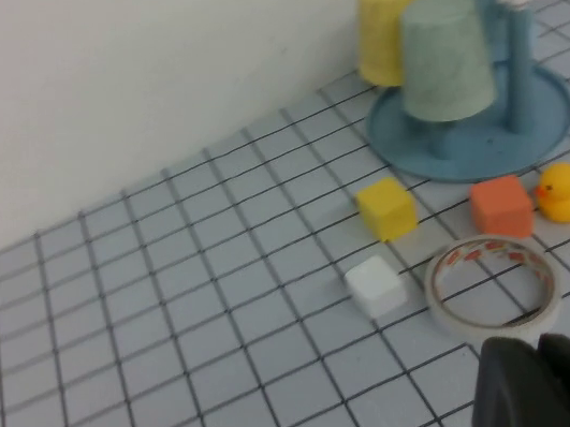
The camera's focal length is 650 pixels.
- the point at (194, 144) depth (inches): 27
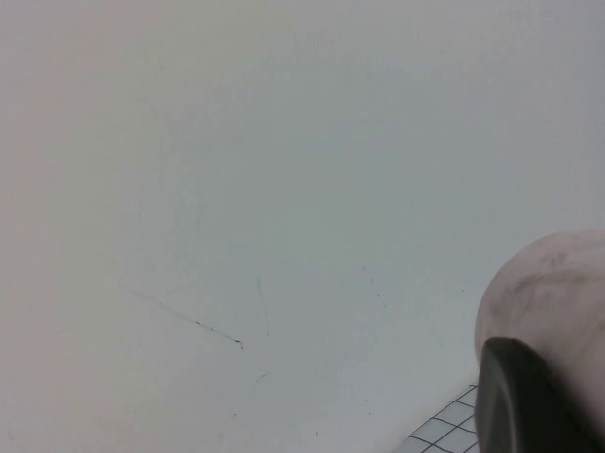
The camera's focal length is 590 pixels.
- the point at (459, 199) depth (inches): 20
